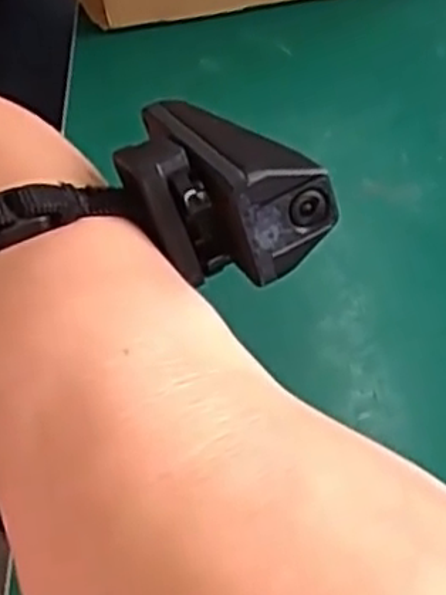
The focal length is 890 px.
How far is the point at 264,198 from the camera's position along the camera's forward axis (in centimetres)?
21.8

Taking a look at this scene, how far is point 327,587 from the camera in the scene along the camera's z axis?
5.34 inches

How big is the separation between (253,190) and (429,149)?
0.538 feet

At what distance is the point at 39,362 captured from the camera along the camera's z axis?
17.9cm

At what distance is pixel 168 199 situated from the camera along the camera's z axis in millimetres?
228

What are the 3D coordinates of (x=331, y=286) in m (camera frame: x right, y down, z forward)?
(0.039, -0.005, 0.320)

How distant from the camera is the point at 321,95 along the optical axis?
1.275 ft

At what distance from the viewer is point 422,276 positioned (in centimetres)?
32.3

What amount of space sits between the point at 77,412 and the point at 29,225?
67 mm

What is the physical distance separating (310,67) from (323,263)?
0.388 ft

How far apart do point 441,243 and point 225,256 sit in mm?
126

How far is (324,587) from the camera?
0.446 ft

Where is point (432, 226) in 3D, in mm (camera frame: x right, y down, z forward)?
(80, -27, 336)

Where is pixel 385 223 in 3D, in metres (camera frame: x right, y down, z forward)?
(0.062, -0.028, 0.338)

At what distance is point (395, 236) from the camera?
13.18 inches

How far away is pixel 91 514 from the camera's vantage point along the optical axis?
0.156 metres
